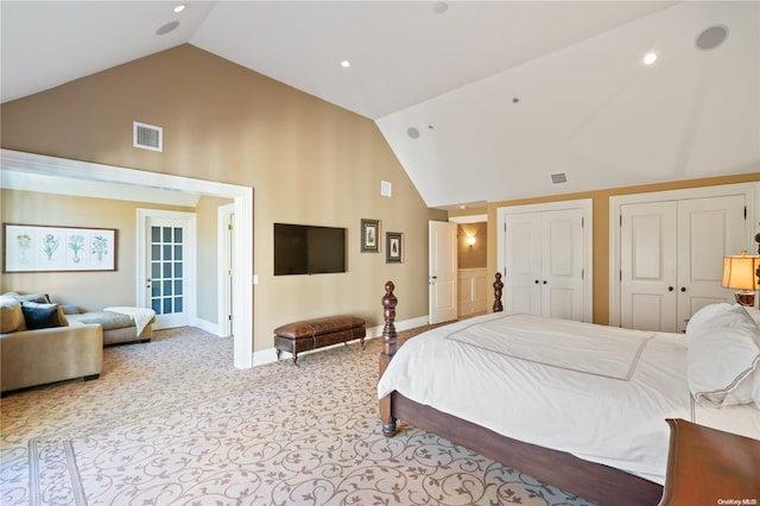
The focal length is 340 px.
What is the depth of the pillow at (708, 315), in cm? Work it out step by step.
Edge pixels: (685, 334), (732, 303)
Actual size ≈ 38.1 cm
Size in pixels = sqrt((732 - 685)^2 + (334 - 303)^2) = 56 px
Distance from the camera = focal length * actual size / size in pixels = 340 * 38.1 / 56 = 231.3 cm
